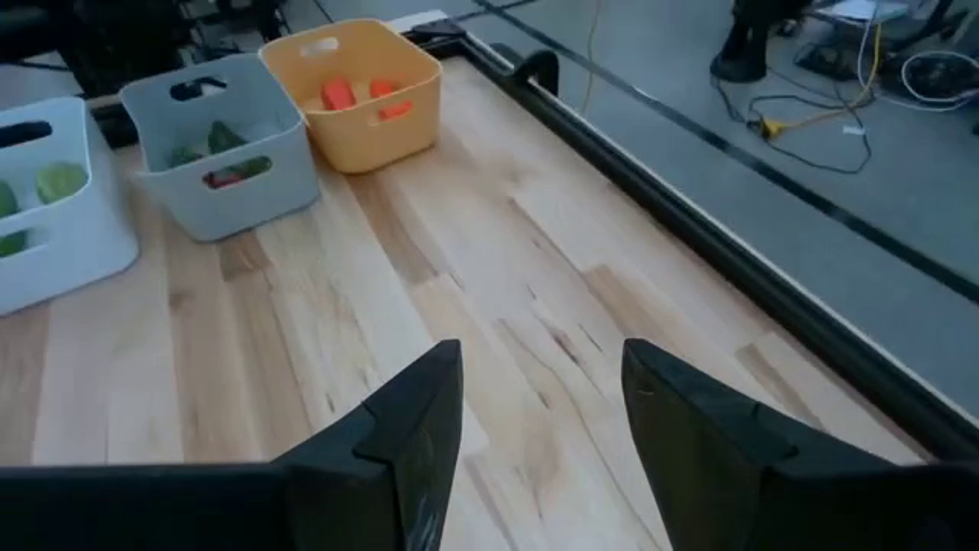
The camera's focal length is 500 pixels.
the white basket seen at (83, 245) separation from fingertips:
0.45 m.
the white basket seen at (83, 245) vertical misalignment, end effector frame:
Down 0.06 m.
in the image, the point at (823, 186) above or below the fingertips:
Above.
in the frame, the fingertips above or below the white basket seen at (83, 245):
Below.
